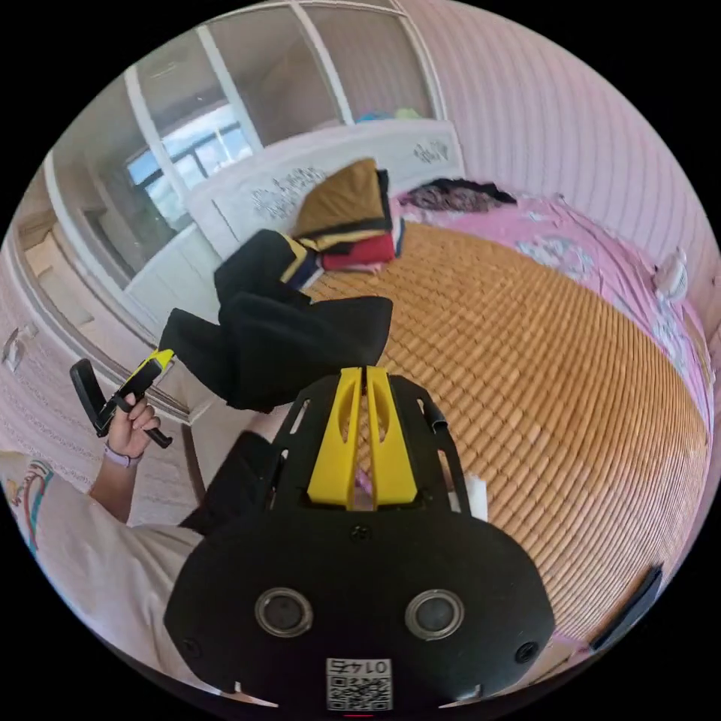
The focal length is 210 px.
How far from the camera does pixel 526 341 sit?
396mm

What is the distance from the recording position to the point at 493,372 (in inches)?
15.00

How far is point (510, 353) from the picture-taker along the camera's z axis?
1.287 ft

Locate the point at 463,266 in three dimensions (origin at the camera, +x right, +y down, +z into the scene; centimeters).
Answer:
(32.0, -31.7, 57.6)

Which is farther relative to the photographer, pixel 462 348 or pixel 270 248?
pixel 270 248

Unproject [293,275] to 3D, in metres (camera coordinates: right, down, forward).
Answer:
(-0.241, -0.322, 0.671)

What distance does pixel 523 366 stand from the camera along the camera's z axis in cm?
37.0

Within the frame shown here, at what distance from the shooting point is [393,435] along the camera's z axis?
77 mm

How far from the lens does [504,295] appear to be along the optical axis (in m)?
0.479

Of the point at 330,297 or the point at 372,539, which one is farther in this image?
the point at 330,297

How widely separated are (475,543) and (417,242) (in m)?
0.872

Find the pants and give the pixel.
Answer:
(293,345)

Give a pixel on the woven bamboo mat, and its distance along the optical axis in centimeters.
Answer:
(526,361), 37.3 centimeters

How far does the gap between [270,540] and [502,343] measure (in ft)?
1.679

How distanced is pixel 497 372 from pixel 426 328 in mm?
192

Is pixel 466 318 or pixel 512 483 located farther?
pixel 466 318

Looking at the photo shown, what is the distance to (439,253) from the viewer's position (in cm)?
64.3

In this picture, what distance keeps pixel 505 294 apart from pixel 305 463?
2.069 feet

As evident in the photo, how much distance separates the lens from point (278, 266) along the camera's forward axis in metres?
0.581
